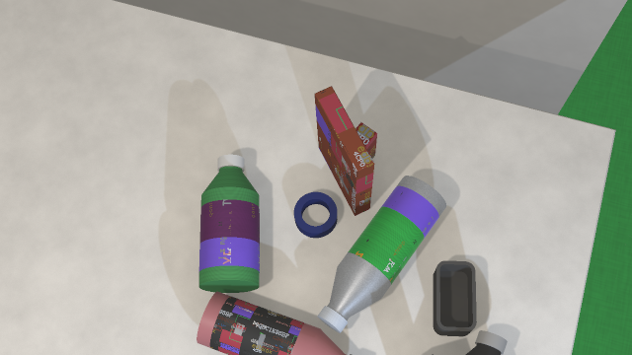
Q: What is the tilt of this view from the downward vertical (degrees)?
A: roughly 21 degrees
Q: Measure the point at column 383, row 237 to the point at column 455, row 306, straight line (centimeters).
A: roughly 11.4 centimetres
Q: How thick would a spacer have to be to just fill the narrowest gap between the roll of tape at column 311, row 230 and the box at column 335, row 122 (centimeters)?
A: roughly 1.6 centimetres
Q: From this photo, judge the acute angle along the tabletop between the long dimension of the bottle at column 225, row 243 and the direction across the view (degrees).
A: roughly 89 degrees
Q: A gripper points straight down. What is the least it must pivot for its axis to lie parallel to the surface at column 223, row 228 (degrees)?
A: roughly 86 degrees
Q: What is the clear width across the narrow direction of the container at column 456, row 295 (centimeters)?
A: roughly 3.3 centimetres
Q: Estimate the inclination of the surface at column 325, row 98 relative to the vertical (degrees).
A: roughly 89 degrees
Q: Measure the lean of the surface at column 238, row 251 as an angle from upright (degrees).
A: roughly 65 degrees
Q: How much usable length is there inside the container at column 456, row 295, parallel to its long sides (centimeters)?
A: roughly 6.6 centimetres
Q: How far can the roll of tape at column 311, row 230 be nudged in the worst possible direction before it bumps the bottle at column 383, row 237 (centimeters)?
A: roughly 3.4 centimetres
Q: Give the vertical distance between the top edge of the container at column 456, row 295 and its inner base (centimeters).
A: roughly 3.1 centimetres
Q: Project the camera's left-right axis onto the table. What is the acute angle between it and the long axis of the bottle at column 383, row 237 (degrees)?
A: roughly 54 degrees
